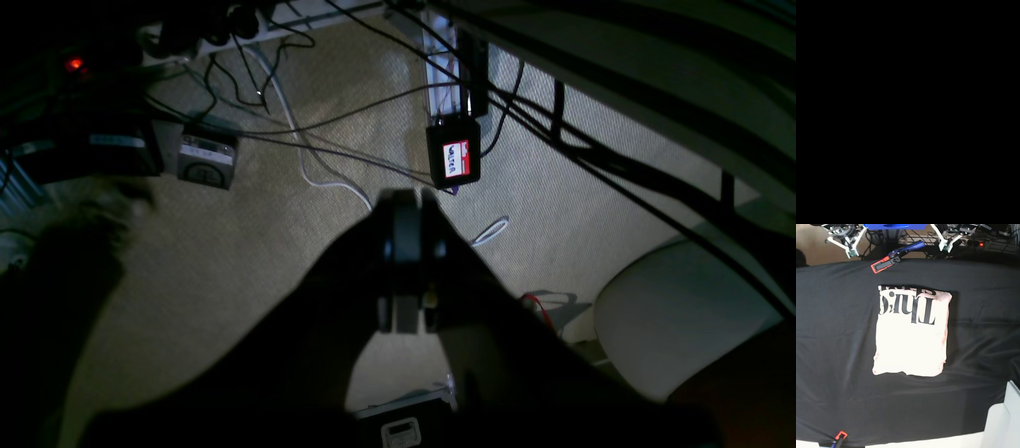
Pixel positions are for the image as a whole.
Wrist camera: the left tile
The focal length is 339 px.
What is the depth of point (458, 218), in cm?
82.0
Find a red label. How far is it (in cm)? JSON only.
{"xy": [454, 155], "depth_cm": 64.7}
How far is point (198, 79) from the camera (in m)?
0.538
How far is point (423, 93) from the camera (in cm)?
60.8
